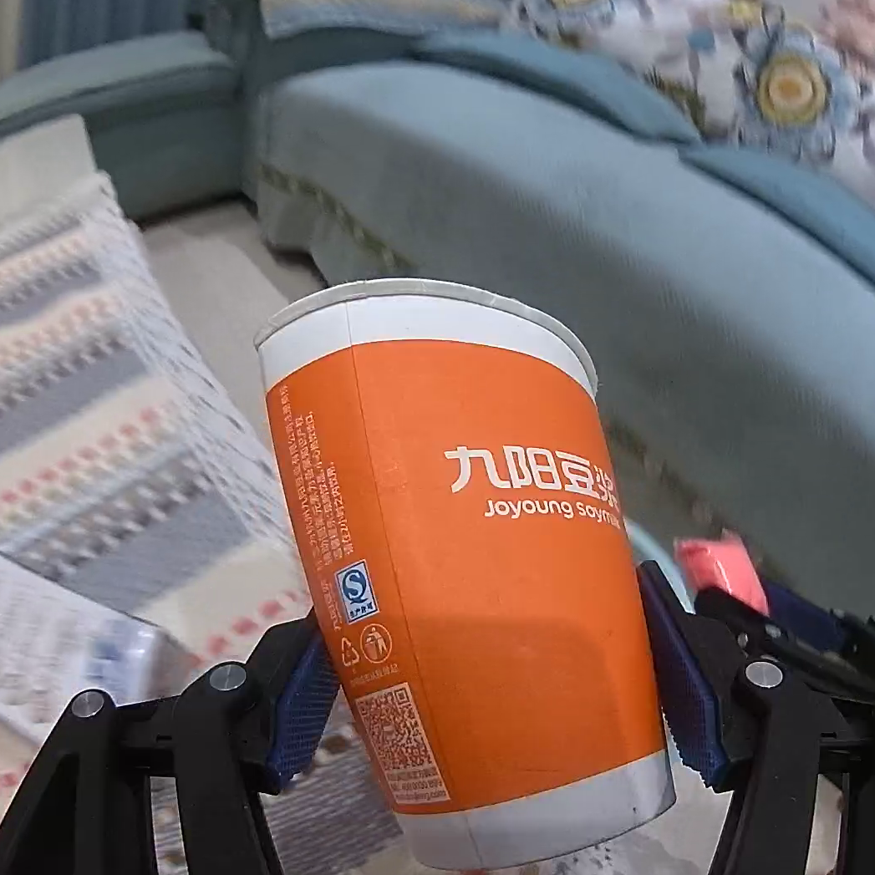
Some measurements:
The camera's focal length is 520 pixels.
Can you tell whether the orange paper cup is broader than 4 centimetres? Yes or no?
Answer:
yes
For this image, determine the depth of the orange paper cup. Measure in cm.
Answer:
8.5 centimetres
